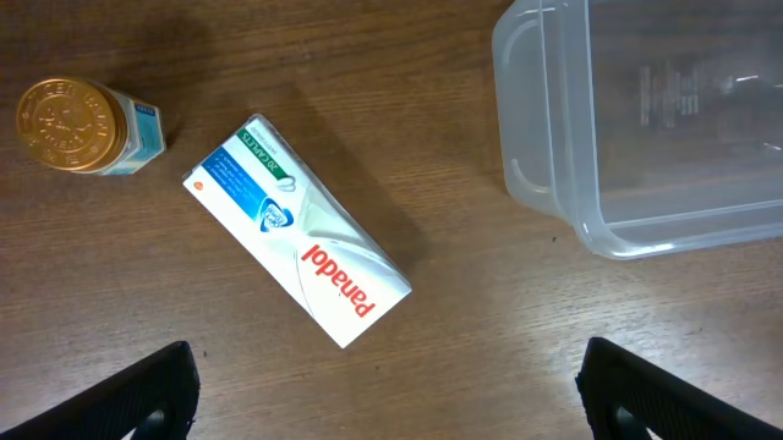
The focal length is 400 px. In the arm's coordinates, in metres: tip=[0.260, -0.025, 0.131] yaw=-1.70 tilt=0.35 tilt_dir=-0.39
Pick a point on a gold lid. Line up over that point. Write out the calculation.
Gold lid: at (71, 126)
Going straight down, the gripper lands at: (370, 259)
Offset right in the image: about -0.125 m
Offset up in the image: about 0.063 m
Image right, in the arm's axes = (cos(yaw), sin(yaw)) = (cos(-1.70), sin(-1.70)) = (-0.129, -0.992)
Image up, in the arm's axes = (-sin(yaw), cos(yaw)) = (0.992, -0.129)
Move = offset right * image right + offset up * image up = -0.125 * (-0.129, -0.992) + 0.063 * (0.992, -0.129) = (0.079, 0.116) m
New position = tip + move = (0.260, -0.025) + (0.079, 0.116) = (0.339, 0.091) m
Length of the move = sqrt(0.079^2 + 0.116^2) = 0.140 m
Lined up to begin with (within 0.02 m)? 0.140 >= 0.02, so no
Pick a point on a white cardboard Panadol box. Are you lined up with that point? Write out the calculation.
White cardboard Panadol box: at (253, 183)
Going straight down, the gripper lands at: (370, 259)
Offset right in the image: about -0.057 m
Offset up in the image: about 0.039 m
Image right, in the arm's axes = (cos(yaw), sin(yaw)) = (cos(-1.70), sin(-1.70)) = (-0.129, -0.992)
Image up, in the arm's axes = (-sin(yaw), cos(yaw)) = (0.992, -0.129)
Move = offset right * image right + offset up * image up = -0.057 * (-0.129, -0.992) + 0.039 * (0.992, -0.129) = (0.046, 0.052) m
New position = tip + move = (0.260, -0.025) + (0.046, 0.052) = (0.306, 0.027) m
Length of the move = sqrt(0.046^2 + 0.052^2) = 0.069 m
Lined up (within 0.02 m)? 0.069 >= 0.02, so no
